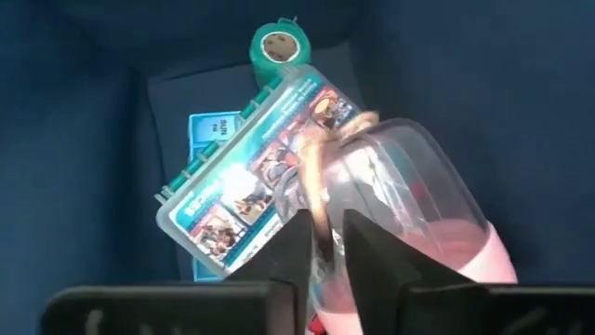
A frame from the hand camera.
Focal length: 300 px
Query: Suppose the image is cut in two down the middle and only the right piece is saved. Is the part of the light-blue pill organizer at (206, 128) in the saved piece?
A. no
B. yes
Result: A
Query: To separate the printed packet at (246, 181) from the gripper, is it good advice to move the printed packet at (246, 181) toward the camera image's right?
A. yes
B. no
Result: B
